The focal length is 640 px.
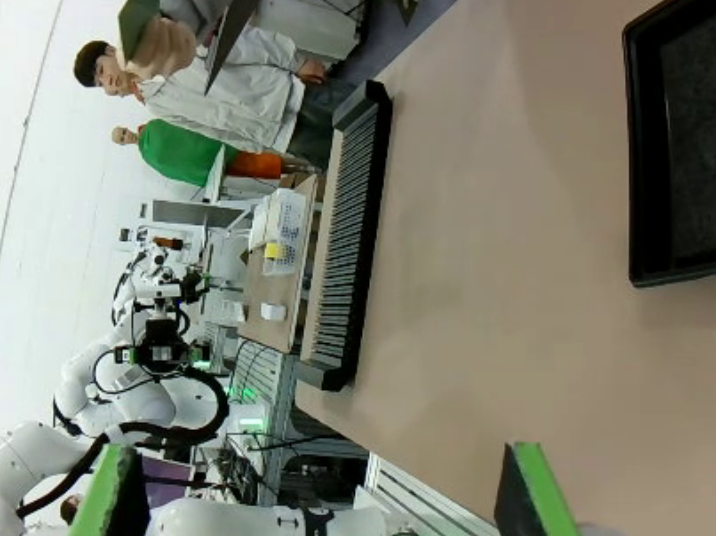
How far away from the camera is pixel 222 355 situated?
4132 millimetres

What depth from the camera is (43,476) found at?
3.174ft

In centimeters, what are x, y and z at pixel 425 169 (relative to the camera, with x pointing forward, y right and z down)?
(81.5, 8.8, -12.7)

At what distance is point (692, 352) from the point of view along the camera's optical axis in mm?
357

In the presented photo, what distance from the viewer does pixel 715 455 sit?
321mm

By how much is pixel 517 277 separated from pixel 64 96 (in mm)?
5708

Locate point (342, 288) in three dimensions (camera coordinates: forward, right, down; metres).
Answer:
(0.999, -0.025, 0.032)

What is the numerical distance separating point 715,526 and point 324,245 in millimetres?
936

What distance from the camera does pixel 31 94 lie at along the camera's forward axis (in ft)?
16.817

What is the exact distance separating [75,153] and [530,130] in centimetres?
551.4

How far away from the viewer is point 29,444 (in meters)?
0.958

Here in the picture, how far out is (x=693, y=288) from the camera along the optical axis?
0.365 meters

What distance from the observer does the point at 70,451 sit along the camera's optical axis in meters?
1.012

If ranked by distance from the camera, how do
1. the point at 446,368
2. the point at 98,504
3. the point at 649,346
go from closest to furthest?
the point at 98,504, the point at 649,346, the point at 446,368

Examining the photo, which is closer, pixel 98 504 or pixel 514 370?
pixel 98 504

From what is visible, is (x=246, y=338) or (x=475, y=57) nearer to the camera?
(x=475, y=57)

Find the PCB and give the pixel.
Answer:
(144,2)

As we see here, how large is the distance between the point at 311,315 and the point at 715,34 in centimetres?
96.3
